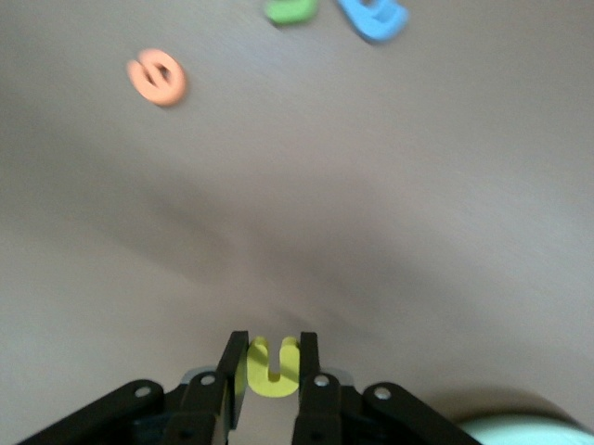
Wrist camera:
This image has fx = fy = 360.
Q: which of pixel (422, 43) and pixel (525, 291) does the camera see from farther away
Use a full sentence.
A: Ranking pixel (422, 43) and pixel (525, 291) by depth, the farther comes out as pixel (525, 291).
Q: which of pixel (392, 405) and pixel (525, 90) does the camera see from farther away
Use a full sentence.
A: Ranking pixel (392, 405) and pixel (525, 90) by depth, the farther comes out as pixel (525, 90).
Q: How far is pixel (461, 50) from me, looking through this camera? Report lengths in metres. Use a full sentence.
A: The picture puts pixel (461, 50) at a depth of 0.193 m.
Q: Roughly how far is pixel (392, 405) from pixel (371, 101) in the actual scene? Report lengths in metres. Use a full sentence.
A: Going straight from pixel (392, 405) to pixel (371, 101) covers 0.155 m.
